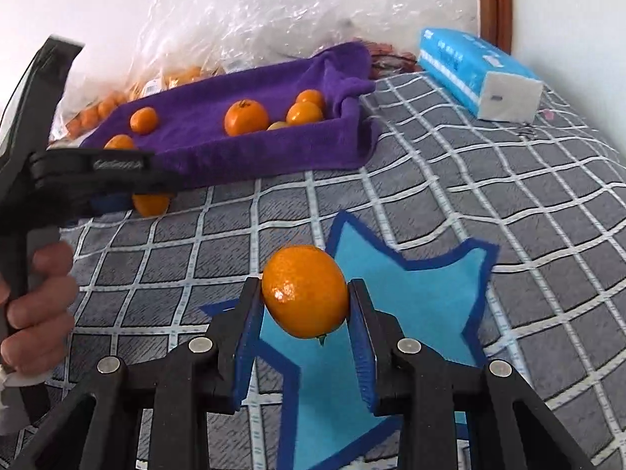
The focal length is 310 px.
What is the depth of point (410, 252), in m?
0.172
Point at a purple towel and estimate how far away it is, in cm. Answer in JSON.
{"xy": [308, 144], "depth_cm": 23.7}
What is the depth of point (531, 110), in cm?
25.6
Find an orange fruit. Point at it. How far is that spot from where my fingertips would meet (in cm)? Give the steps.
Where the fingertips would meet: at (307, 294), depth ≈ 12.9 cm
Orange fruit: at (305, 296), depth ≈ 10.0 cm
Forward = object depth − fingertip depth = 10.0 − 12.9 = -2.9 cm
Right of the fingertips ≈ -0.1 cm
Down from the fingertips ≈ -0.8 cm
Total distance = √(forward² + right² + down²) = √((-2.9)² + (-0.1)² + (-0.8)²) = 3.0 cm
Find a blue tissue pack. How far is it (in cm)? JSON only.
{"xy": [492, 85], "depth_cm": 23.8}
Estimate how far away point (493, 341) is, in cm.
11.7
